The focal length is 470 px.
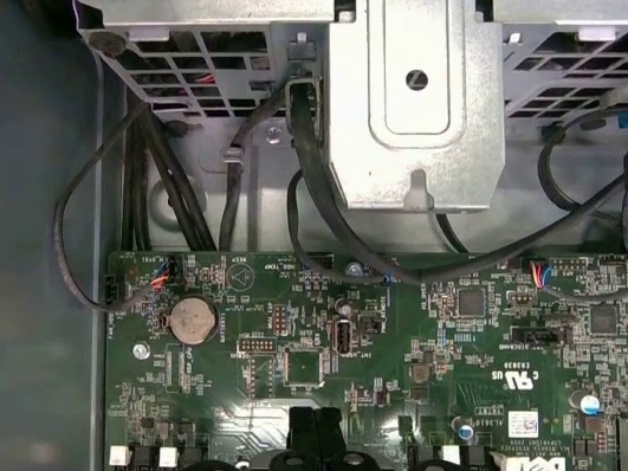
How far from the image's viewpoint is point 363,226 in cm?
22.4

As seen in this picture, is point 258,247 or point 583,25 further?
point 258,247

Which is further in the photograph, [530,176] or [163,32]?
[530,176]

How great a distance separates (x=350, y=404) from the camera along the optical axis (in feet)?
0.674

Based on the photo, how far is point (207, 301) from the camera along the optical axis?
0.663ft

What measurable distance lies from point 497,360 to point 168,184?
6.62 inches

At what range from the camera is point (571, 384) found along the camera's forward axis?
0.685 ft

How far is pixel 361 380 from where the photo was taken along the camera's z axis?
20.6cm

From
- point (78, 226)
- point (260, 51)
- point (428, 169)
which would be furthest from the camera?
point (78, 226)

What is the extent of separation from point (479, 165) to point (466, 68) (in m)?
0.027

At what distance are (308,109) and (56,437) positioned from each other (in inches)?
5.84

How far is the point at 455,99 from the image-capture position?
13.1 cm

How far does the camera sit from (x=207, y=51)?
0.152 metres

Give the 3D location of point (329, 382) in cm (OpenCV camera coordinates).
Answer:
(0.7, 6.5, 20.6)

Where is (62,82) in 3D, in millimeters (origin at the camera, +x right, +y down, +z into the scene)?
(-94, -57, 171)

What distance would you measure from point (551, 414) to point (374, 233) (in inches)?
4.36

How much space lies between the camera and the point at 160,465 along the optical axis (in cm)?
18.6

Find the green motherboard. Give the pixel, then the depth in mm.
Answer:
(303,313), 208 mm
